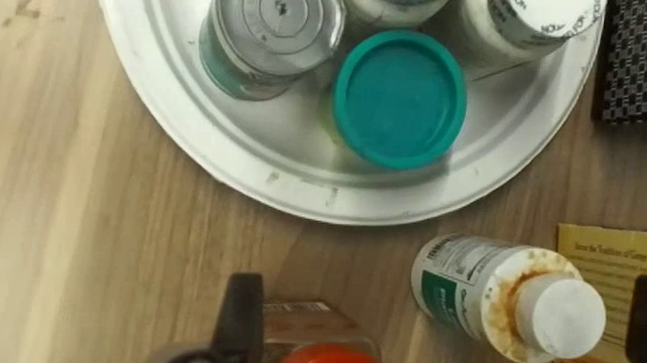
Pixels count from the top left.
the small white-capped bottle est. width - 3.7 cm.
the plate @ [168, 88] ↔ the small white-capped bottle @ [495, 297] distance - 14.6 cm.
